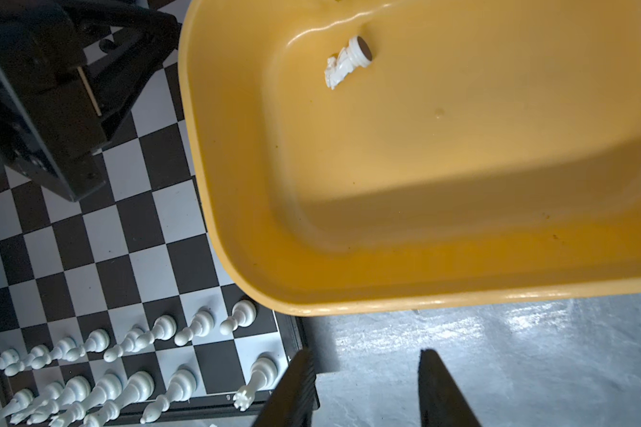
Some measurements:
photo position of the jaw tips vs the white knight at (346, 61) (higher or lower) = lower
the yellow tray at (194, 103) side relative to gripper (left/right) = left
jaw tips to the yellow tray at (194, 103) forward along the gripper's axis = 10.2 cm
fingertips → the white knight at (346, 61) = 15.3 cm
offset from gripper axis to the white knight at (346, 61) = 0.9 cm left, then 6.2 cm up
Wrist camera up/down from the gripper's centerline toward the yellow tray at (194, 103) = up
